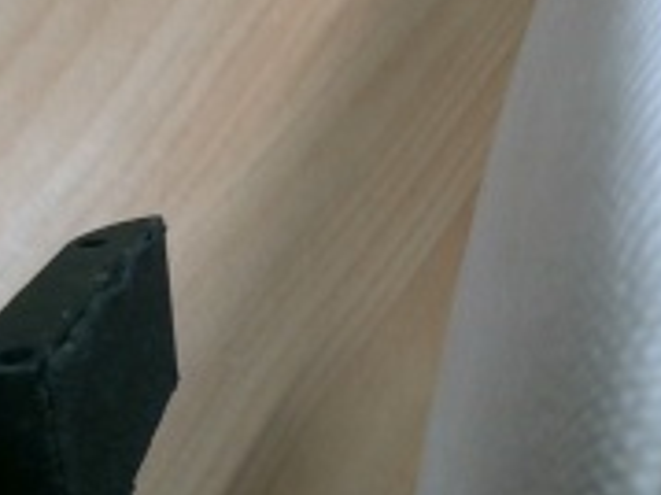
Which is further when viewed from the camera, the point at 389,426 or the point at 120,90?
the point at 120,90

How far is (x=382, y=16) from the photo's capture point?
19.8 centimetres

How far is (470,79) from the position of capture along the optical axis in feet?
0.633

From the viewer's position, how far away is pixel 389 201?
0.548 feet

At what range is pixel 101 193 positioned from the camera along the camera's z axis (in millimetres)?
153

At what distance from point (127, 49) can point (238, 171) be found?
0.038 metres

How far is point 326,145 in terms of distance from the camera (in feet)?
0.563

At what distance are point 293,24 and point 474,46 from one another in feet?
0.149

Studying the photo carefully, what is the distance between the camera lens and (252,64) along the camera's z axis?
18.0 centimetres

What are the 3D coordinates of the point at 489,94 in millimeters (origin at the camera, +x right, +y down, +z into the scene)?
(38, -36, 191)

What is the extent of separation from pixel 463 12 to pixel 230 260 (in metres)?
0.098

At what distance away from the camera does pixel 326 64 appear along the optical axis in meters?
0.185

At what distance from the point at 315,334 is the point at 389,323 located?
1.5 cm

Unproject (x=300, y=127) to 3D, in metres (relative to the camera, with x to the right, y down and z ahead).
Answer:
(-0.006, -0.025, 0.173)

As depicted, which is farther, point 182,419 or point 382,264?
point 382,264

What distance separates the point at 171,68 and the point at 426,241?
0.215ft

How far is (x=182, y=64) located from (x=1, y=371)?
11.3 cm

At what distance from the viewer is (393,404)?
0.466 ft

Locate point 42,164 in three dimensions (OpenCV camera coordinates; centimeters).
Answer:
(-5.4, -1.5, 15.4)

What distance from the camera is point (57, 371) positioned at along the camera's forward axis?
2.98 inches
